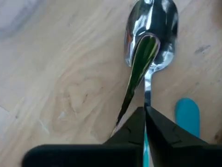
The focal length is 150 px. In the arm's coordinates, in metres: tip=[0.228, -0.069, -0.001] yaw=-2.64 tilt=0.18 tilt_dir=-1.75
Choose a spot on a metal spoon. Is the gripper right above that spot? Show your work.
Metal spoon: pixel (151, 30)
Spot straight below the gripper: (140, 106)
Error right in the picture ~ 0.004 m
Error up in the picture ~ 0.055 m
Picture right, in the arm's axes = (cos(yaw), sin(yaw)) = (cos(-2.64), sin(-2.64)) = (-0.877, -0.481)
Picture up, in the arm's axes = (-sin(yaw), cos(yaw)) = (0.481, -0.877)
Move = error right * picture right + error up * picture up = 0.004 * (-0.877, -0.481) + 0.055 * (0.481, -0.877) = (0.023, -0.050) m
New position = tip + move = (0.228, -0.069) + (0.023, -0.050) = (0.251, -0.119) m
Length of the move = sqrt(0.023**2 + (-0.050)**2) = 0.055 m
Lined up (within 0.02 m)? 0.055 >= 0.02, so no
